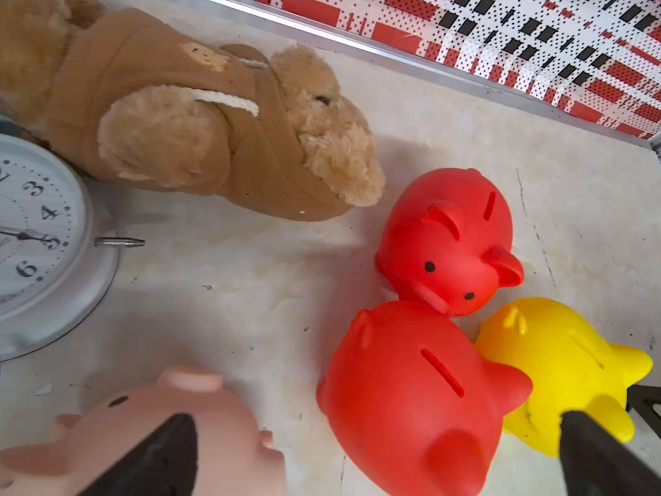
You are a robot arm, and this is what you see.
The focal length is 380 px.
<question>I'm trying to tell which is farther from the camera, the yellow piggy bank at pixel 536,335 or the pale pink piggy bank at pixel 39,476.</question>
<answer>The yellow piggy bank.</answer>
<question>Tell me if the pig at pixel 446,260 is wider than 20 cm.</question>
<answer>No.</answer>
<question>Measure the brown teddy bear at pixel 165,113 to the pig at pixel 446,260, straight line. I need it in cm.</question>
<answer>Roughly 18.8 cm.</answer>
